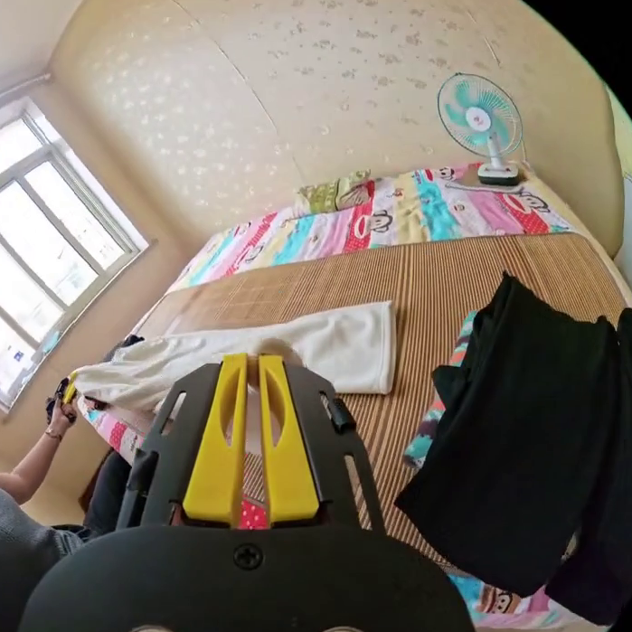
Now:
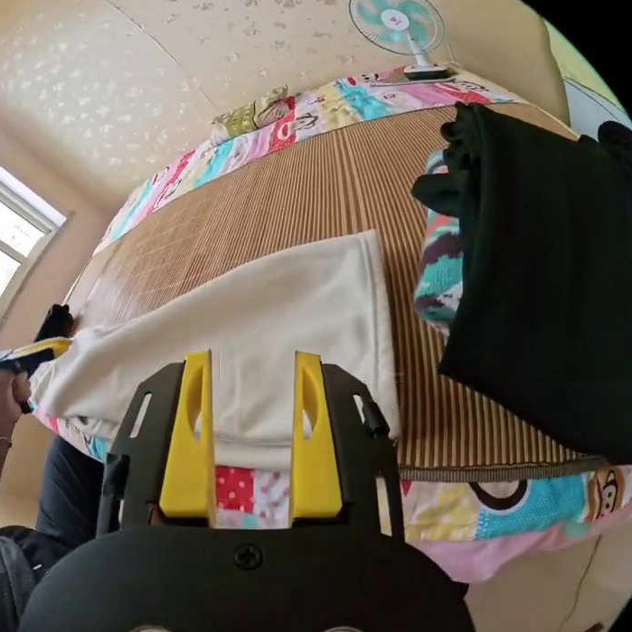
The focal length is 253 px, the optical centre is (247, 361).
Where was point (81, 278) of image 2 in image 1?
[156, 311]
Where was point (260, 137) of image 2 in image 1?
[339, 225]
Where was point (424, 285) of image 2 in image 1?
[411, 448]
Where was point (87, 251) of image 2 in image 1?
[163, 283]
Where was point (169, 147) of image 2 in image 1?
[254, 203]
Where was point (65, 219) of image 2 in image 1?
[147, 245]
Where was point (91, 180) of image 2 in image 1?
[177, 215]
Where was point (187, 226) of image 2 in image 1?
[265, 309]
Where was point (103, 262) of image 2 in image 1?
[180, 306]
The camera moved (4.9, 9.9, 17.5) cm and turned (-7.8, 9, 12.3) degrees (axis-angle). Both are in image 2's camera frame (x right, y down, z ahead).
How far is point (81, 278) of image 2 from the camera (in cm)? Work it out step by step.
Same point in image 1: (156, 311)
Lens distortion: too large to triangulate
Estimated depth ≈ 120.8 cm
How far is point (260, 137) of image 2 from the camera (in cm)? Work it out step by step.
Same point in image 1: (339, 225)
Lens distortion: too large to triangulate
Estimated depth ≈ 82.2 cm
